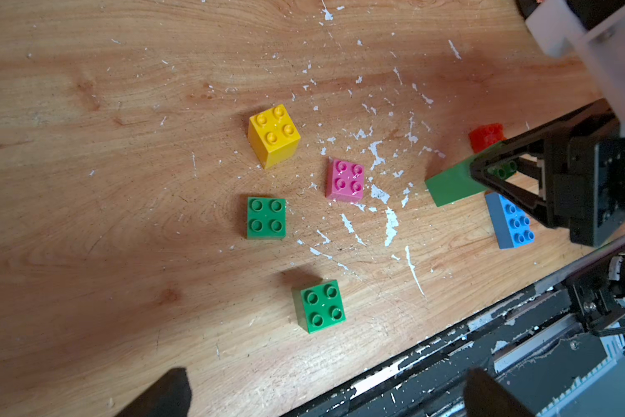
[INFO] the pink cube at (346, 180) to the black rail at (418, 384) dist: 20cm
[INFO] the pink cube at (346, 180) width estimate: 4cm
[INFO] depth at the yellow cube at (273, 134): 23cm
